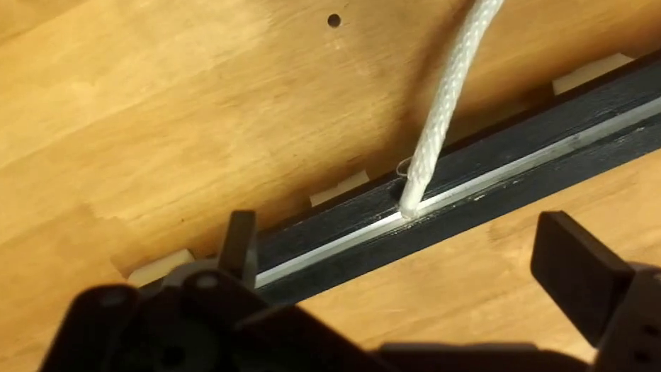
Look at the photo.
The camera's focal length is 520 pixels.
<question>The table located at (130, 94) — depth (centimetres)? No need to be exact.</question>
<answer>38 centimeters</answer>
<question>What depth would a depth sensor at the camera report for pixel (300, 86) (centimetres)? No need to be exact.</question>
<answer>39 centimeters</answer>
<question>distance camera pixel (356, 79)
Report lengths in centimetres. No need to be exact.</question>
<answer>39 centimeters</answer>
<question>Give the depth of pixel (122, 103) relative to the camera. Report lengths in centimetres. No need to be exact.</question>
<answer>38 centimeters</answer>
